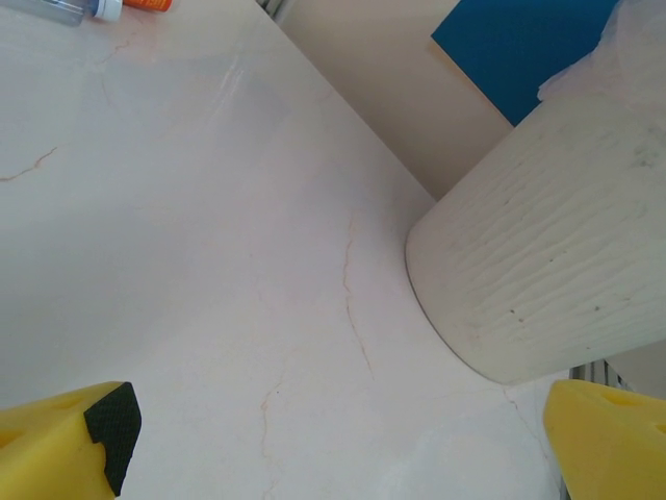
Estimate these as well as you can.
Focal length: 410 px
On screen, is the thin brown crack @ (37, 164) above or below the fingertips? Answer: above
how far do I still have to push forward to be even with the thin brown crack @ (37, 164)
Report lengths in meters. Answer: 0.190 meters
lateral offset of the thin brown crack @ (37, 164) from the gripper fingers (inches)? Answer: 7.7 inches left
